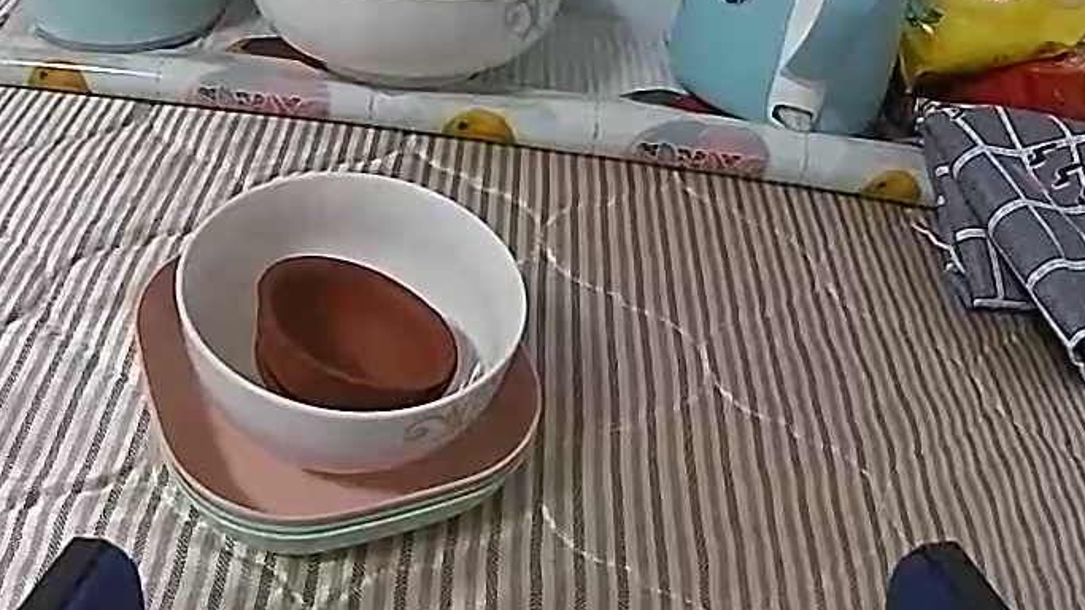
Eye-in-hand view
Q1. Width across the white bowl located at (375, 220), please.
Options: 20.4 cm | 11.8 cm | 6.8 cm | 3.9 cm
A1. 11.8 cm

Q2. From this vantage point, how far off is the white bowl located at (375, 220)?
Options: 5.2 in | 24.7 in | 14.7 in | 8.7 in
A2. 14.7 in

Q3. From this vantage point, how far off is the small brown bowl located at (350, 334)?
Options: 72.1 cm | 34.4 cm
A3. 34.4 cm

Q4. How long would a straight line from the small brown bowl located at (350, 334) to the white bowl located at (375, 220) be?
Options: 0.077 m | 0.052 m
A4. 0.052 m

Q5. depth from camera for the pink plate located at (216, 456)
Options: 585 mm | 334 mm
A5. 334 mm

